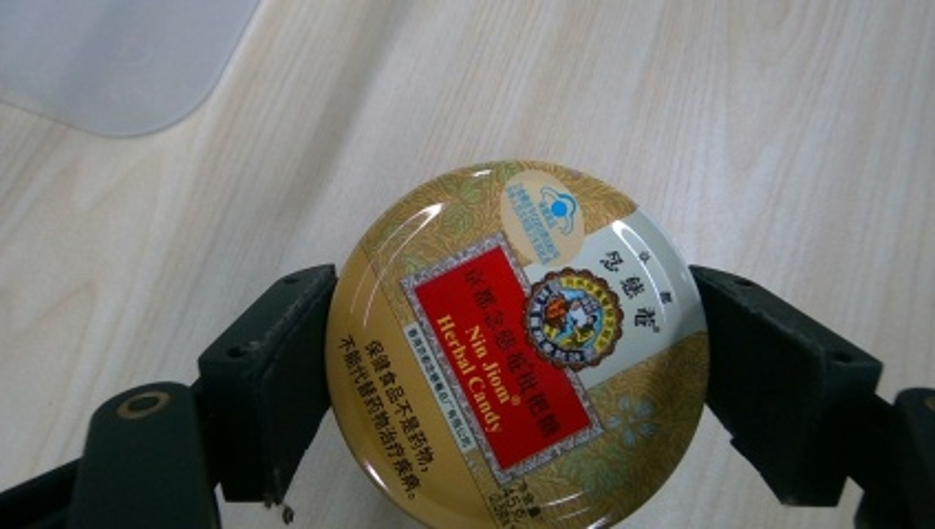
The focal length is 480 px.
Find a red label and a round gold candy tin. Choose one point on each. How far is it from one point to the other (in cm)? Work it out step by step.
Red label: at (528, 406), depth: about 8.1 cm
Round gold candy tin: at (517, 353), depth: about 8.1 cm
Difference across the image: about 0.9 cm
Depth difference = 8.1 - 8.1 = 0.0 cm
Distance = sqrt(difference across the image^2 + depth difference^2) = sqrt(0.9^2 + 0.0^2) = 0.9 cm
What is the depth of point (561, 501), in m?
0.08
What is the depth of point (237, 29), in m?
0.15
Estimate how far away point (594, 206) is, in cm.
8.3
